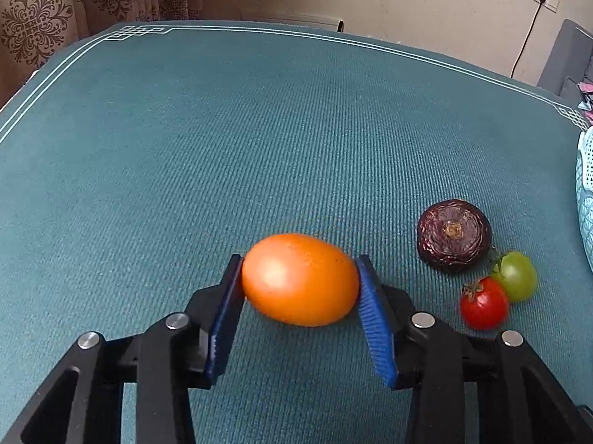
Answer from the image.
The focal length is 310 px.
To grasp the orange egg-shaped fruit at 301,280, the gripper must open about 4.3 centimeters.
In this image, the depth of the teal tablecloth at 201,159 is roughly 17.9 centimeters.
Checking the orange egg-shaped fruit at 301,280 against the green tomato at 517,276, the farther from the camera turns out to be the green tomato.
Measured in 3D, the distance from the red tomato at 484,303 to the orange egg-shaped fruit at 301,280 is 9.3 centimeters.
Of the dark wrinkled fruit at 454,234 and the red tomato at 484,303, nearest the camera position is the red tomato.
